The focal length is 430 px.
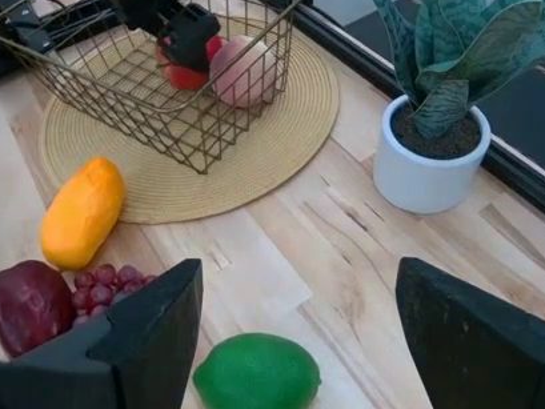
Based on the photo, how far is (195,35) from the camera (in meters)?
0.401

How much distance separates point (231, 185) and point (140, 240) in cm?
10.9

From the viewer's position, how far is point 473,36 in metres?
0.338

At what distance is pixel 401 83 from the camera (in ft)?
1.164

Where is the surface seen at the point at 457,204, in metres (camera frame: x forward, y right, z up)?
(0.430, 0.183, 0.000)

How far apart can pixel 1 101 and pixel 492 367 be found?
0.670m

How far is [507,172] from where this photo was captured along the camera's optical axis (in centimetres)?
43.3

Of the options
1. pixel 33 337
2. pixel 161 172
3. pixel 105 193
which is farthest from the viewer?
pixel 161 172

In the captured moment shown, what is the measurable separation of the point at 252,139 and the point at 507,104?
1.514 metres

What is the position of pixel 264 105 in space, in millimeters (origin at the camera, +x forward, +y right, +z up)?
(526, -10, 120)

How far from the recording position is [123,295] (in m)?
0.356

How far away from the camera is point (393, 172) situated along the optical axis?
15.89 inches

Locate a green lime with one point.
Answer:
[256, 379]

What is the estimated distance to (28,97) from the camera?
1.886 ft

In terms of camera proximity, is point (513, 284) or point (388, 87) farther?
point (388, 87)

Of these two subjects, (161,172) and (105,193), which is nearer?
(105,193)

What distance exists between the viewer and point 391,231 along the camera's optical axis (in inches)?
16.47

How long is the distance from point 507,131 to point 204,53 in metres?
1.455
